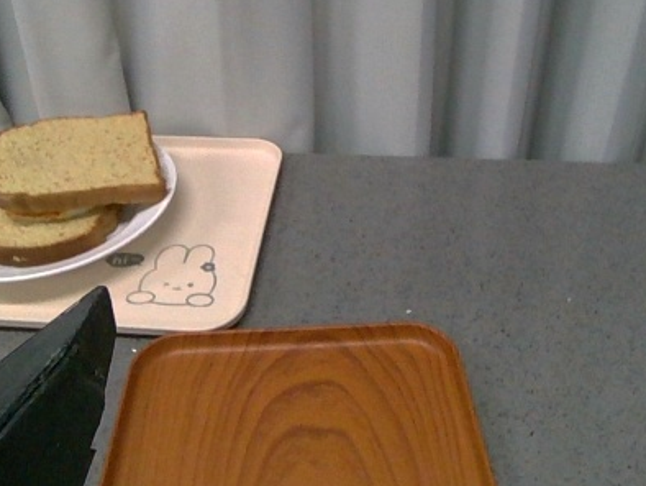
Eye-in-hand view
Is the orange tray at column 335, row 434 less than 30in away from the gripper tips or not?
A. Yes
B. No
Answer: A
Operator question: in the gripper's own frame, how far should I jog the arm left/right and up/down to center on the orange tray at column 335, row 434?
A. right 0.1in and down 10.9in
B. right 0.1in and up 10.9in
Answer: A
